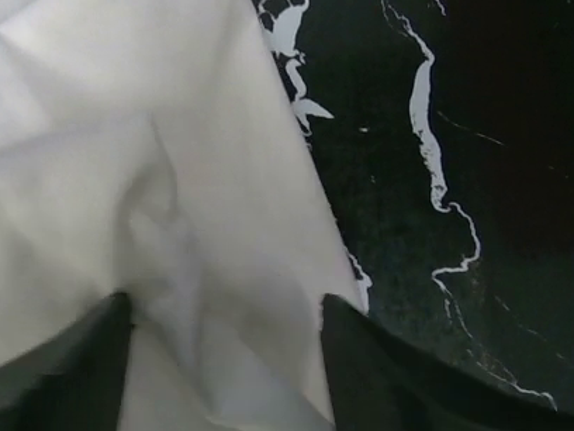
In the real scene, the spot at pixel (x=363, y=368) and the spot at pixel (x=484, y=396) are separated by 2.6 centimeters, point to point.
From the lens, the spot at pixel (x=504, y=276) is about 18.3 centimeters away.
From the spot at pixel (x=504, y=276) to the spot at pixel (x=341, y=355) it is 8.2 centimeters.
